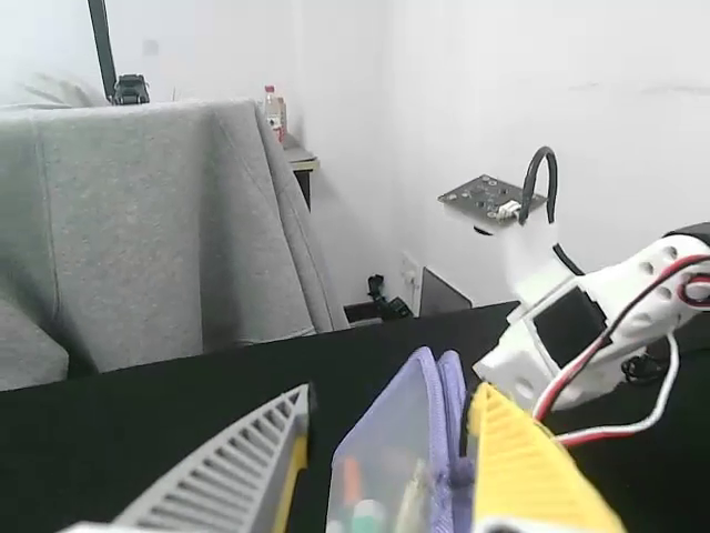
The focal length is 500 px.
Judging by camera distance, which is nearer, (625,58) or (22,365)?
(22,365)

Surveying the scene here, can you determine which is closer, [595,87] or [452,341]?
[452,341]

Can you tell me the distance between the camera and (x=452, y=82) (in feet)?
4.727

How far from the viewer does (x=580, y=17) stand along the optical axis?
0.963 m

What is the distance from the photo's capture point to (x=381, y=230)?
6.632 feet

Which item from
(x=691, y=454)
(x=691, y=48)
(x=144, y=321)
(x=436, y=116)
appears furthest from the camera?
(x=436, y=116)

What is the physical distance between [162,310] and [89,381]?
0.097m

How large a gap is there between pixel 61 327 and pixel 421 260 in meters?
1.409

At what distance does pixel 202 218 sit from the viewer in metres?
0.542

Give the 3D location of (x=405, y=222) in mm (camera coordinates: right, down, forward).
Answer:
(231, -145, 1883)

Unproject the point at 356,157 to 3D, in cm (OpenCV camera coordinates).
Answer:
(5.0, -40.2, 194.4)

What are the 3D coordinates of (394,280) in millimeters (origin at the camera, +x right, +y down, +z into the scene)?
(206, 77, 2040)

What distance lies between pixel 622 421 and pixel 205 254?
0.426 m

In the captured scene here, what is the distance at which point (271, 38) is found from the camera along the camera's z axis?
185.5 centimetres

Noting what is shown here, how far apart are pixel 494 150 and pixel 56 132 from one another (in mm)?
1072

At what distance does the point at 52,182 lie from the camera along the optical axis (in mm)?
461

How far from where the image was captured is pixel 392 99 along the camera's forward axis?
1.840 m

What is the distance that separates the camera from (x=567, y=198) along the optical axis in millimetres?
1060

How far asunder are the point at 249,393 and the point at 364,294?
170.3cm

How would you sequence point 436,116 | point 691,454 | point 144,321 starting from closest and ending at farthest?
point 691,454 < point 144,321 < point 436,116

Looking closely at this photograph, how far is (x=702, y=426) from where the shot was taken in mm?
401

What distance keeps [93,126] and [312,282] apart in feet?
0.925

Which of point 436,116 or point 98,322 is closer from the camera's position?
point 98,322
